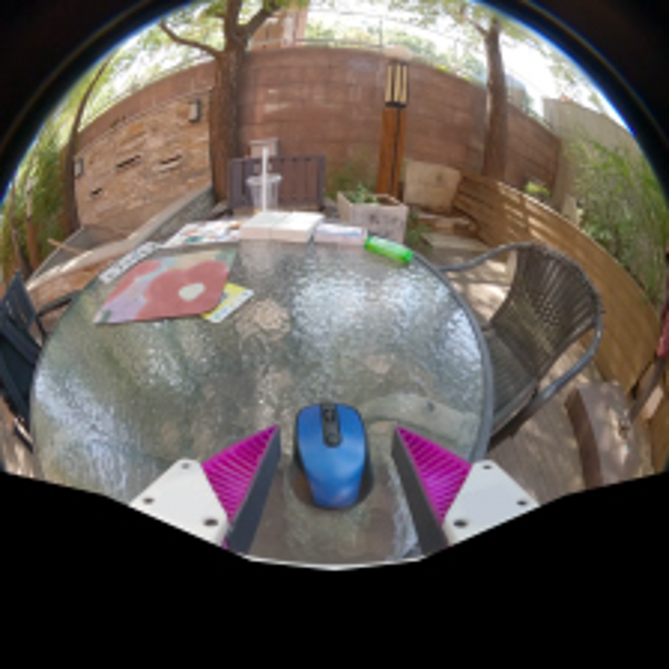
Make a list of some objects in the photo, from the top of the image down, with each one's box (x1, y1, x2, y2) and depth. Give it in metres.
- wooden bench: [227, 155, 326, 212], 1.083 m
- clear plastic cup: [248, 173, 281, 212], 0.531 m
- wooden planter box: [337, 191, 409, 245], 1.650 m
- white book: [239, 212, 323, 242], 0.493 m
- white book: [314, 224, 367, 245], 0.494 m
- green bottle: [364, 236, 412, 263], 0.467 m
- black wicker chair: [439, 242, 603, 448], 0.639 m
- floral mouse pad: [96, 248, 236, 323], 0.371 m
- blue computer mouse: [293, 403, 370, 511], 0.172 m

